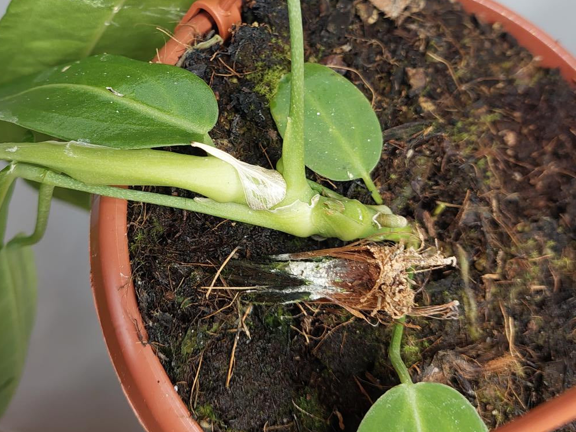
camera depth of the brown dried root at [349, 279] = 250 millimetres
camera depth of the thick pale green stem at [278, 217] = 245 millimetres
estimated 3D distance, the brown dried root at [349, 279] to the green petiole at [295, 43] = 67 millimetres
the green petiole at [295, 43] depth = 230 millimetres
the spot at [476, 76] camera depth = 298 millimetres
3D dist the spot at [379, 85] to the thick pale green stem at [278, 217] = 67 millimetres
